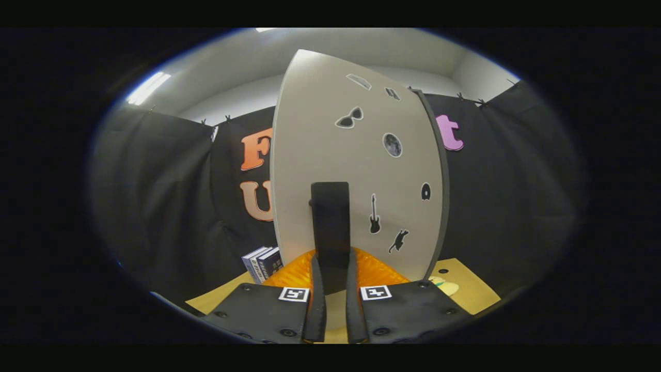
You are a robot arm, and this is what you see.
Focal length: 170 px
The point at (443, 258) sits 791mm from the camera.
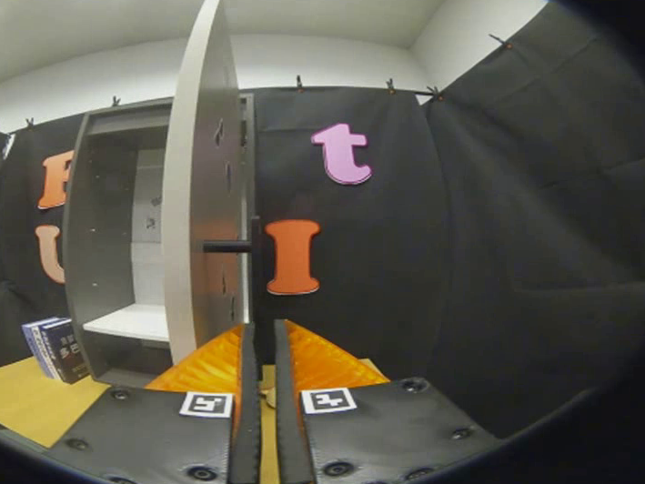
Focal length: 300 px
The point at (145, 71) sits 1537mm from the camera.
